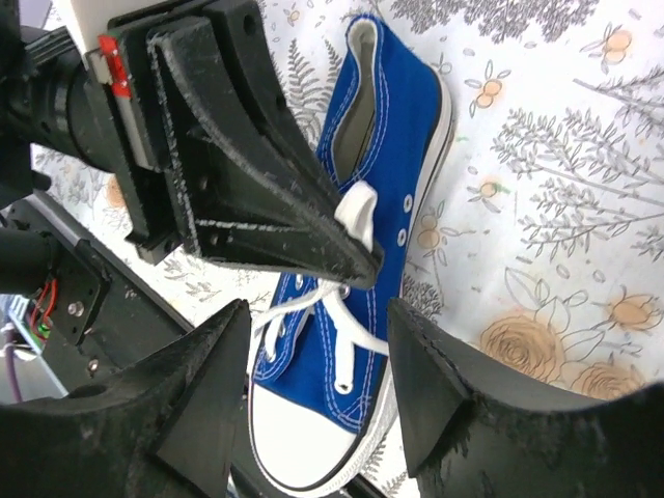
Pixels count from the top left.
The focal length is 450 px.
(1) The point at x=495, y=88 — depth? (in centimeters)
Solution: approx. 25.4 cm
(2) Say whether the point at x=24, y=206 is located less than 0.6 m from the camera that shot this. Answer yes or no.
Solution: yes
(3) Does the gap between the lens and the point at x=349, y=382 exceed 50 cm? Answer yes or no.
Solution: no
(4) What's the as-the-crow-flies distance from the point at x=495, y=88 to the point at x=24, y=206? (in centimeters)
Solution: approx. 48.0 cm
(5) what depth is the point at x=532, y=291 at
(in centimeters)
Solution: approx. 23.1 cm
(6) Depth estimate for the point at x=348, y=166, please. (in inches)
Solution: approx. 9.0 in
